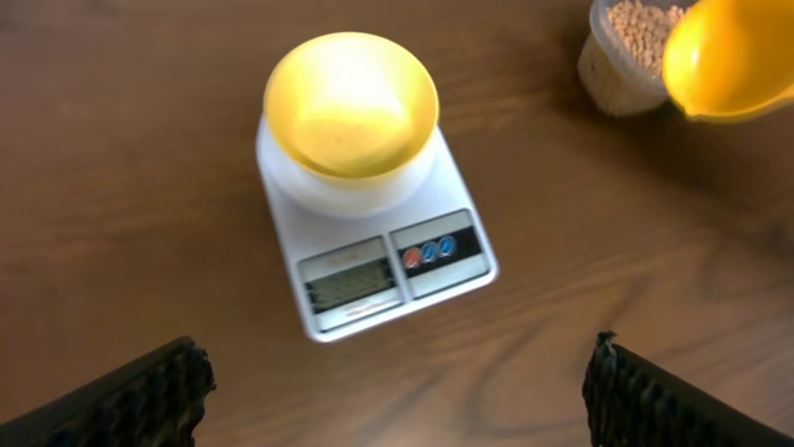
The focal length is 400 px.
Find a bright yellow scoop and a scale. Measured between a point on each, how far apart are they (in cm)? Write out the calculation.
Bright yellow scoop: at (728, 51), depth ≈ 21.6 cm
Scale: at (387, 250), depth ≈ 31.2 cm
Gap in the image plane ≈ 21.9 cm
Depth gap = 31.2 − 21.6 = 9.6 cm
Distance = √(gap in the image plane² + depth gap²) = √(21.9² + 9.6²) = 23.9 cm
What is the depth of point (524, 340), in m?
0.318
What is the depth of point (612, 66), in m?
0.348
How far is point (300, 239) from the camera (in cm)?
30.6
